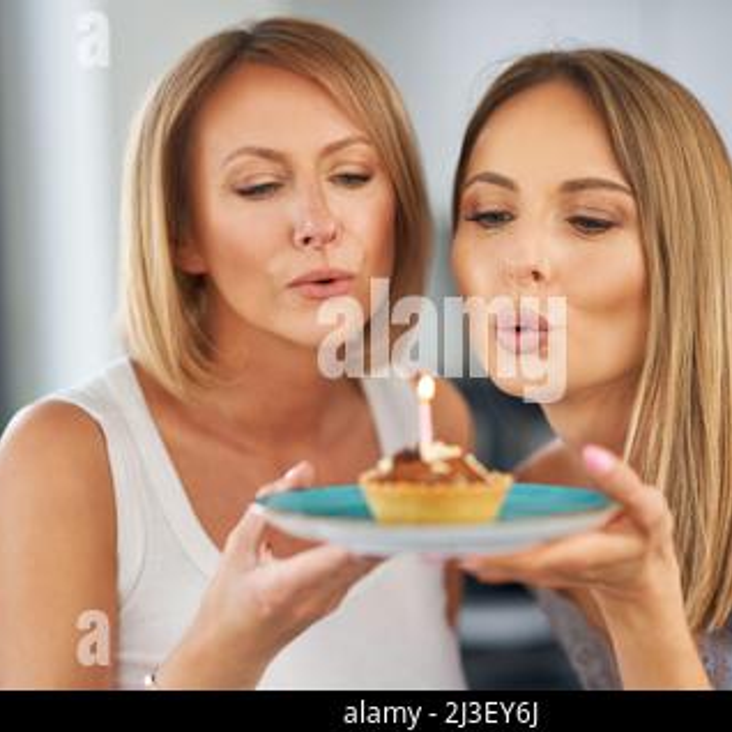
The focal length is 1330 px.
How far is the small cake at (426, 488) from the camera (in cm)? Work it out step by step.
Endpoints: (359, 483), (512, 483)
Physical span ≈ 10.3 cm
Span in the image = 512 − 359 = 153 px
Distance from the camera = focal length × physical span / span in the image = 1330 × 10.3 / 153 = 89.5 cm
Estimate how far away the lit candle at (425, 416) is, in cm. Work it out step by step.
Endpoints: (425, 373), (425, 457)
Physical span ≈ 5.9 cm
Span in the image = 457 − 373 = 84 px
Distance from the camera = focal length × physical span / span in the image = 1330 × 5.9 / 84 = 93.4 cm
